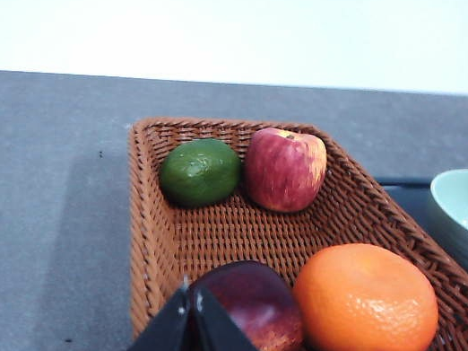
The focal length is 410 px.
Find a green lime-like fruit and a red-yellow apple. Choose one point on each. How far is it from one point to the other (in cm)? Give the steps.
Green lime-like fruit: at (200, 171), depth ≈ 33.5 cm
Red-yellow apple: at (286, 162), depth ≈ 33.3 cm
Difference across the image ≈ 7.1 cm
Depth difference = 33.5 - 33.3 = 0.2 cm
Straight-line distance = sqrt(difference across the image^2 + depth difference^2) = sqrt(7.1^2 + 0.2^2) = 7.1 cm
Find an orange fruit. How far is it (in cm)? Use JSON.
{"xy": [368, 304], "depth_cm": 21.1}
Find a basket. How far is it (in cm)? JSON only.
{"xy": [177, 241], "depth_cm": 32.4}
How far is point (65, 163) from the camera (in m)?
0.44
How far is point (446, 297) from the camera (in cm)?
24.3
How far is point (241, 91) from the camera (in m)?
0.70
